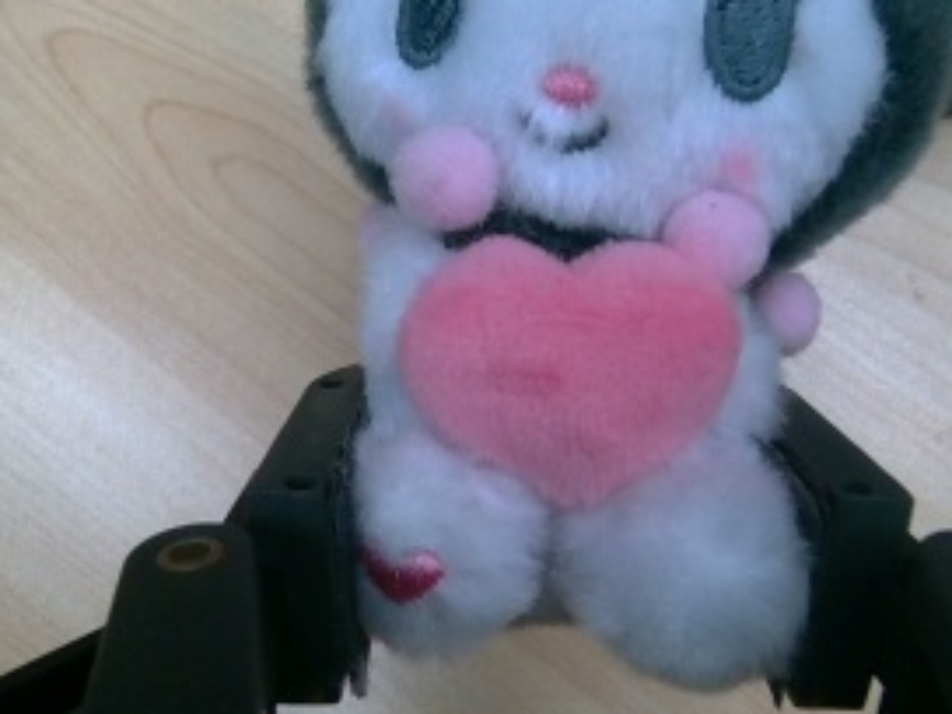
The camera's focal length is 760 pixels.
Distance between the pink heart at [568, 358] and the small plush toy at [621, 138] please ~0.020 m
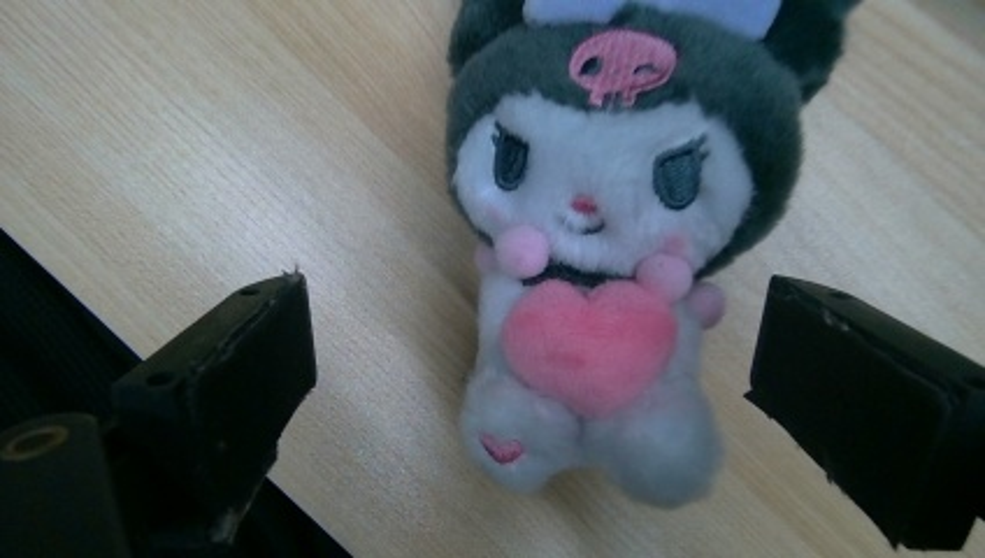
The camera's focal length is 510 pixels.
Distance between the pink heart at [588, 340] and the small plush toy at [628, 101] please ~0.043 m
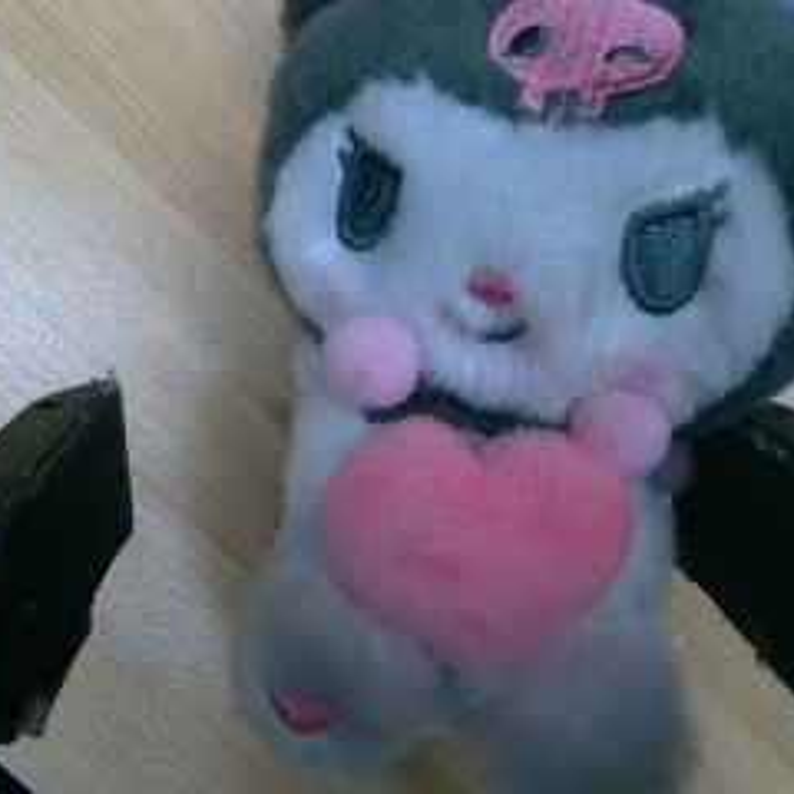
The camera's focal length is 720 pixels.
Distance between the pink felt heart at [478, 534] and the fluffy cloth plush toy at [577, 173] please ~0.036 m
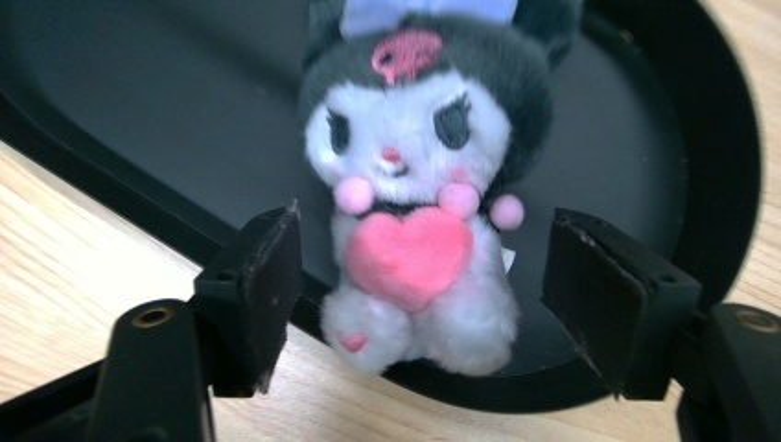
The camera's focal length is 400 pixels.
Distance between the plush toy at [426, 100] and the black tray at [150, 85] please ~0.113 m
